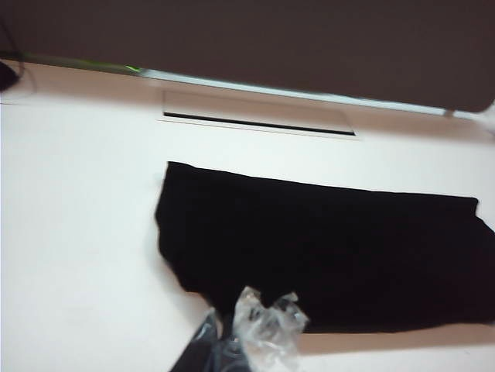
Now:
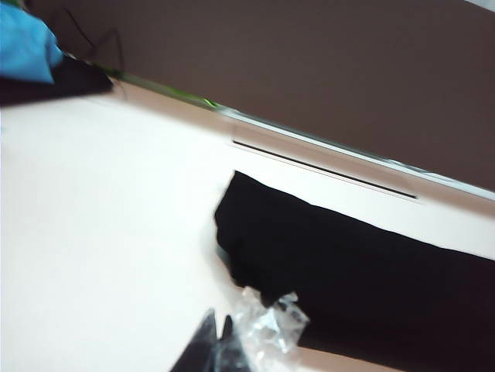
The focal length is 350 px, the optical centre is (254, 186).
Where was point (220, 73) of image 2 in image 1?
[134, 35]
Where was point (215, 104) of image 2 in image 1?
[137, 68]
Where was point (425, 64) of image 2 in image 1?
out of view
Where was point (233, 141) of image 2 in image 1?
[164, 113]
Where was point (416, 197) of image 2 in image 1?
[354, 133]
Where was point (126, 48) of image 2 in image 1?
[19, 25]
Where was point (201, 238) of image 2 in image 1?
[146, 248]
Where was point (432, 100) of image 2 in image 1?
[362, 28]
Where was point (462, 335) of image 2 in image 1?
[392, 283]
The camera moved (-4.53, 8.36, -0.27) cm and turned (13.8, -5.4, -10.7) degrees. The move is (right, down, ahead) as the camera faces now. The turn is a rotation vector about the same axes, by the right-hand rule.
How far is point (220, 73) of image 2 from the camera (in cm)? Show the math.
In image 1: (134, 35)
Lens distortion: small
Without the rotation = (134, 35) rotated by (-13.8, 5.4, 10.7) degrees = (197, 115)
Parallax in y = 115 - 73 = 42 px
Pixels from centre = 115 - 186 = -71 px
Depth = (focal length * move down - pixels from centre * move ahead) / parallax = (350 * 8.36 - (-71) * (-0.27)) / 42 = (2926 - 19.17) / 42 = 2906.83 / 42 = 69.2 cm
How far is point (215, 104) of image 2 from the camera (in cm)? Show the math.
In image 1: (137, 68)
Lens distortion: small
Without the rotation = (137, 68) rotated by (-13.8, 5.4, 10.7) degrees = (192, 143)
Parallax in y = 143 - 104 = 39 px
Pixels from centre = 143 - 186 = -43 px
Depth = (focal length * move down - pixels from centre * move ahead) / parallax = (350 * 8.36 - (-43) * (-0.27)) / 39 = (2926 - 11.61) / 39 = 2914.39 / 39 = 74.7 cm
